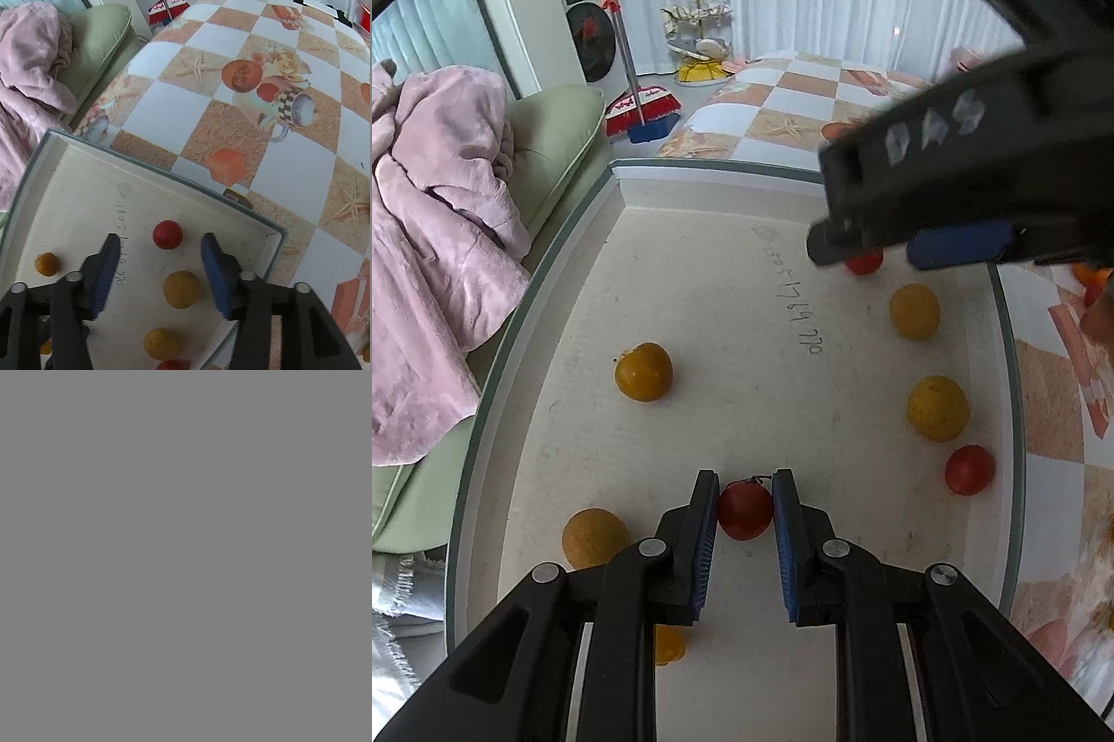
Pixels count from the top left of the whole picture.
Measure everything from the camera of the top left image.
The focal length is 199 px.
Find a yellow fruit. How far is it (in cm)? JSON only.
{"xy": [181, 289], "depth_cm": 10.7}
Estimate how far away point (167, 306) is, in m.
0.125
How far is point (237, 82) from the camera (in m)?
0.161
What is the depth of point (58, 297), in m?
0.061
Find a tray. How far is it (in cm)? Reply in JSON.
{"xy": [228, 203], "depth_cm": 10.5}
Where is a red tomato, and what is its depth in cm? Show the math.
Location: (167, 235)
Edges: (154, 243), (180, 227)
Span in the image = sqrt((180 - 154)^2 + (243 - 227)^2) = 31 px
True span: about 2.0 cm
Depth = focal length * true span / span in the image = 199 * 2.0 / 31 = 12.8 cm
